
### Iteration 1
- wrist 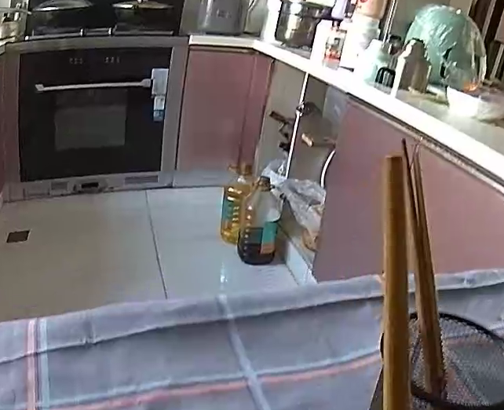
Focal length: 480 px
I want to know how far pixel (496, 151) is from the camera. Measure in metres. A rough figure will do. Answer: 0.8 m
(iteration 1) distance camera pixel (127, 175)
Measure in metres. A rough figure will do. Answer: 2.5 m

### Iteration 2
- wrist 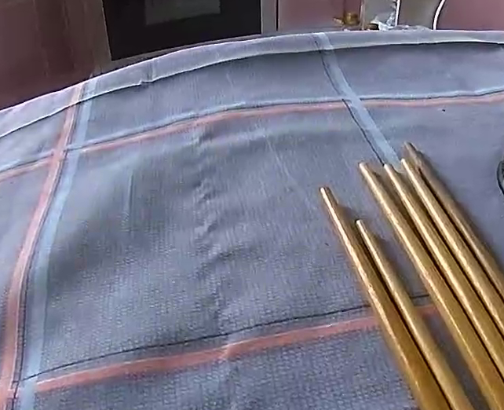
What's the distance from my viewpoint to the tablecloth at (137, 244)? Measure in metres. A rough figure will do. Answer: 0.2 m
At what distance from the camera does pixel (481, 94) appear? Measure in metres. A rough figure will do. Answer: 0.3 m
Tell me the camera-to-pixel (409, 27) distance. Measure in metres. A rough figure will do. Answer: 1.6 m
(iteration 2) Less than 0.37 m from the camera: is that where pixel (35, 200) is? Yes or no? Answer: yes
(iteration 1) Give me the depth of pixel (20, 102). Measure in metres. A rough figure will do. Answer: 2.1 m

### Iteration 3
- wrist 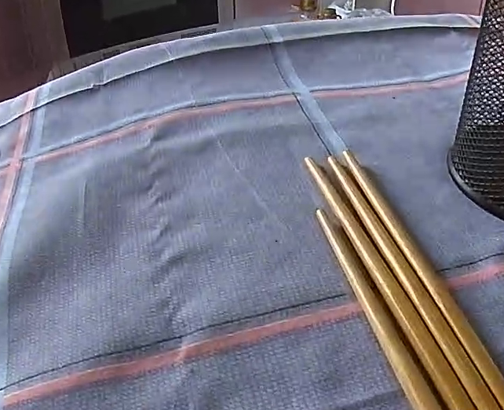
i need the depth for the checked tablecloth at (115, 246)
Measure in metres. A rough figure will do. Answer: 0.2 m
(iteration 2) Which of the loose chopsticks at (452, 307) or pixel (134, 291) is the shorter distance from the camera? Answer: the loose chopsticks at (452, 307)

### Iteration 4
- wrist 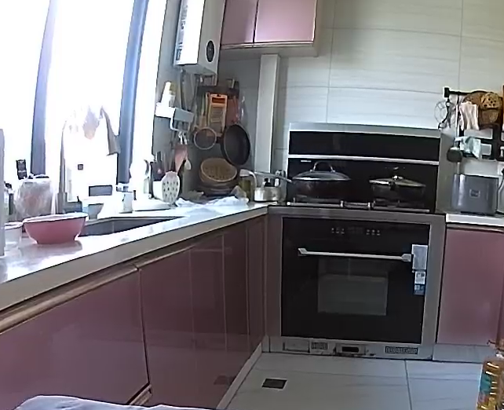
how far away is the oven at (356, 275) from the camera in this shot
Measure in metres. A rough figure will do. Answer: 2.4 m
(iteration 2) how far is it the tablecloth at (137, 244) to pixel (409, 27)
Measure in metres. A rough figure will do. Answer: 1.7 m
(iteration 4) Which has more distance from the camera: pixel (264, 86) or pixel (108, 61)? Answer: pixel (264, 86)
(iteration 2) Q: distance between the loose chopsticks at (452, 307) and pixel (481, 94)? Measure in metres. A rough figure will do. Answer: 0.2 m
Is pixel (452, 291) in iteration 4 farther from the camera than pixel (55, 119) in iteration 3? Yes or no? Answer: yes
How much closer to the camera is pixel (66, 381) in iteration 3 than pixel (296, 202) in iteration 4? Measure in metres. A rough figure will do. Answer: 2.5 m
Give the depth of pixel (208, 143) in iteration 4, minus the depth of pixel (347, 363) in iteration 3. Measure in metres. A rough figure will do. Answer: 2.8 m
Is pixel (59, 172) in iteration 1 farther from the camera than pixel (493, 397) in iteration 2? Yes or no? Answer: yes
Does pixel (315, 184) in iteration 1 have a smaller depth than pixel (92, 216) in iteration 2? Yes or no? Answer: no
